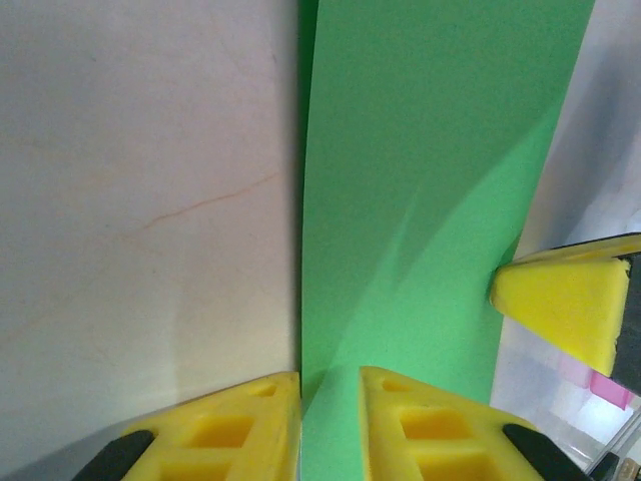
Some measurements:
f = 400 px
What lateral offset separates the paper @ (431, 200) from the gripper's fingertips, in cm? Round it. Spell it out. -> Right by three centimetres
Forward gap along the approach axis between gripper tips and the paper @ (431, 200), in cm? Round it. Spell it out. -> Three centimetres
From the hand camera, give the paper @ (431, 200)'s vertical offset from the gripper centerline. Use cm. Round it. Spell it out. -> Up by four centimetres
